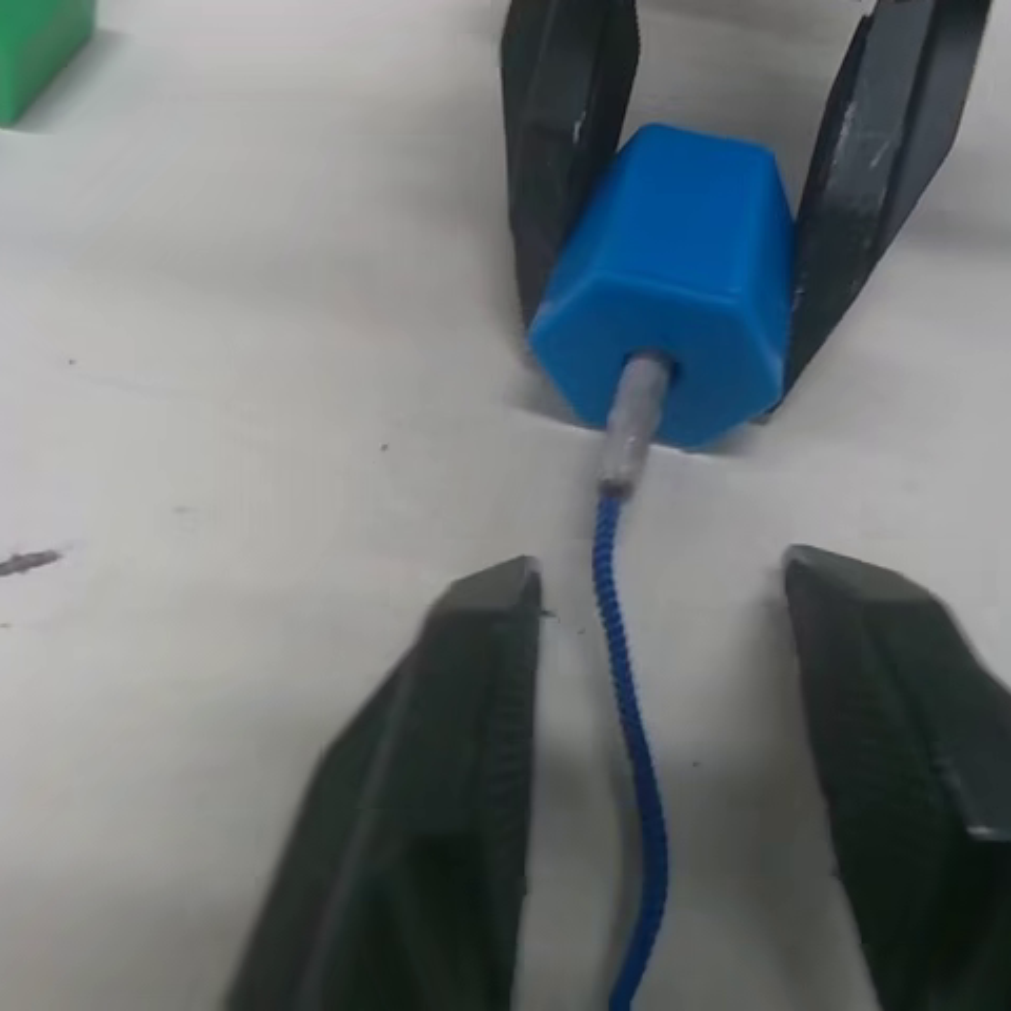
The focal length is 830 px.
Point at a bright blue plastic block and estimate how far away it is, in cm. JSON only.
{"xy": [672, 268], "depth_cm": 9.3}
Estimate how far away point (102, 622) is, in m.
0.098
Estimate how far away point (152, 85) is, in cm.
14.8
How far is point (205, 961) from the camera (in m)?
0.081
